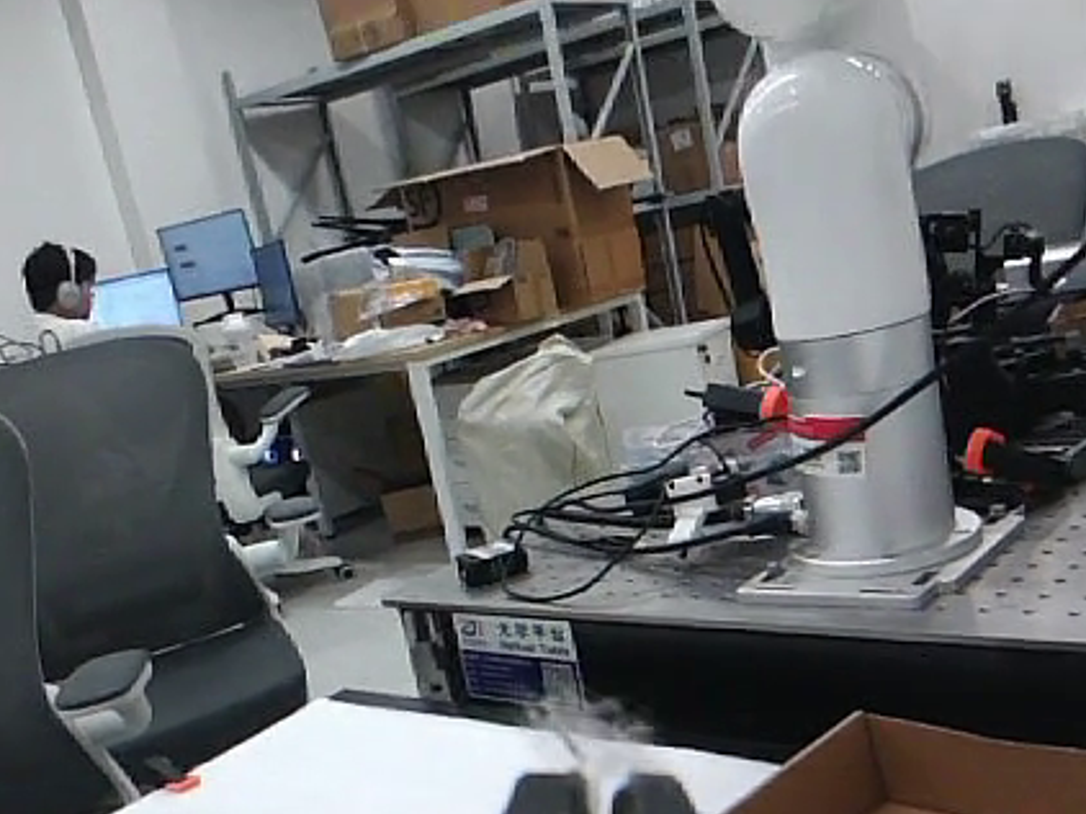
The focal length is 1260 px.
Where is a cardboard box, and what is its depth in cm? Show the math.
Location: (510, 276)
Opposite edges: (454, 296), (552, 274)
Size in pixels = √((552 - 454)² + (296 - 274)²) = 100 px
True size ≈ 29.8 cm
Distance = focal length × true size / size in pixels = 1260 × 29.8 / 100 = 375.5 cm
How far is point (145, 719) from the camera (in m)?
1.584
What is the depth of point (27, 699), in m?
1.575
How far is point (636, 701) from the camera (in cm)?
87.4
